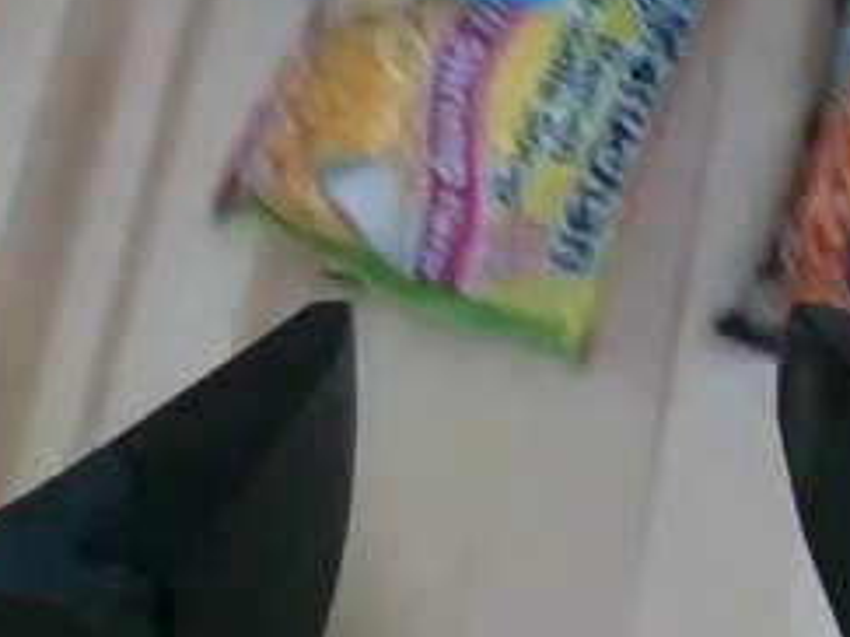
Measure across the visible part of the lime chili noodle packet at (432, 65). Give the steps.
Physical size ≈ 10.0 cm
Edges: (314, 19), (643, 147)
Size in the image = √((643 - 314)² + (147 - 19)²) = 353 px
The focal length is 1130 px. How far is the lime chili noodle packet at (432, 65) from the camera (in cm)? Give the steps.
Depth = focal length × physical size / size in the image = 1130 × 10.0 / 353 = 32.0 cm
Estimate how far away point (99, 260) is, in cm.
36.1
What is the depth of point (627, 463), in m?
0.322
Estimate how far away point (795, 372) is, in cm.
10.3
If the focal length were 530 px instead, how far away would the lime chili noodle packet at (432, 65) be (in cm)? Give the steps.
Depth = focal length × physical size / size in the image = 530 × 10.0 / 353 = 15.0 cm
